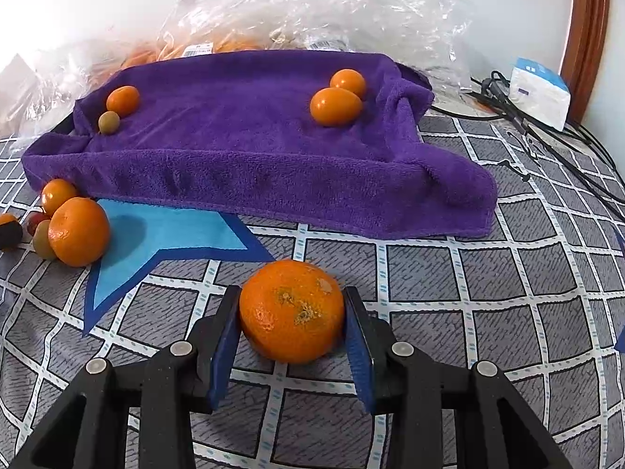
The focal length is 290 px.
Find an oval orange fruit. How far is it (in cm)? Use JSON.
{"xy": [289, 304], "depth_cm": 9.2}
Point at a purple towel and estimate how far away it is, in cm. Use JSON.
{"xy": [224, 134], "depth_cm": 21.9}
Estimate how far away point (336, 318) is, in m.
0.095
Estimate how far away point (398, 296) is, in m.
0.127
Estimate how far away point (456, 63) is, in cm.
29.7
